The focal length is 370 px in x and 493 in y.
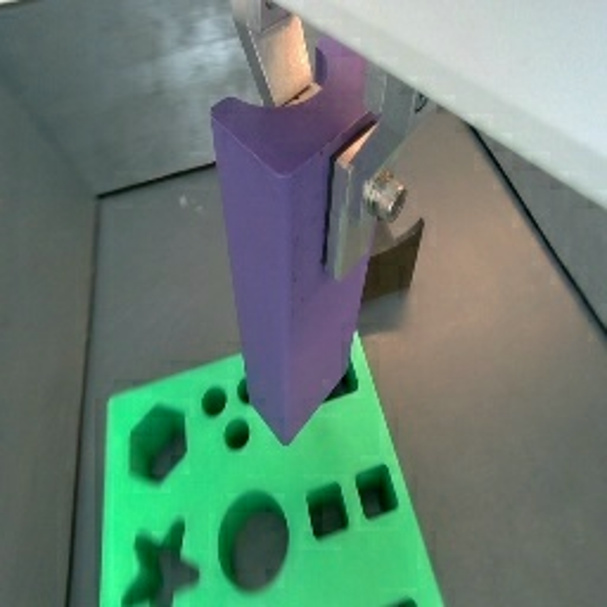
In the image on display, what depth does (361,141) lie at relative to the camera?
121 millimetres

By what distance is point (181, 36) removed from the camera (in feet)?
1.604

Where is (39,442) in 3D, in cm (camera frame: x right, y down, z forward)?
(-23.4, 9.3, 33.5)

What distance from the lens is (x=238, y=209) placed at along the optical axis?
0.449ft

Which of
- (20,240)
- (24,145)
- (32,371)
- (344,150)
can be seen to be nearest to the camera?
(344,150)

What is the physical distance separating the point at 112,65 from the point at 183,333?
289 mm

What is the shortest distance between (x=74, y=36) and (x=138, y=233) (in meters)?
0.196

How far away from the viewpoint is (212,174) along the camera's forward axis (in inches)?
21.00

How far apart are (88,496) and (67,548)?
35mm

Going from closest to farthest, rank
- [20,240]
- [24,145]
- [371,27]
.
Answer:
[371,27] < [20,240] < [24,145]

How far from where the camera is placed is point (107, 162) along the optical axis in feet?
1.688

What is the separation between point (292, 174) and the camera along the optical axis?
0.110 metres

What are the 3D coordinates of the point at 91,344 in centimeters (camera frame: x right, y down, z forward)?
(-23.2, 3.3, 41.8)

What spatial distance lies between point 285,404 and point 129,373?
10.50 inches

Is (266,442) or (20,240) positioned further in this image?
(20,240)

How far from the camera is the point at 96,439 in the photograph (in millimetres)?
368

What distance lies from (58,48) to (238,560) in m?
0.497

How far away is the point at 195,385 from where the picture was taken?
0.332 m

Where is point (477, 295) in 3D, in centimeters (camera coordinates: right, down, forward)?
(20.3, -0.9, 41.3)

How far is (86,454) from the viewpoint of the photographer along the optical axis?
14.24 inches

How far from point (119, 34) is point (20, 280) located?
10.46 inches

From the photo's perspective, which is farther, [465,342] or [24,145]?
[24,145]

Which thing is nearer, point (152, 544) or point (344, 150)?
point (344, 150)
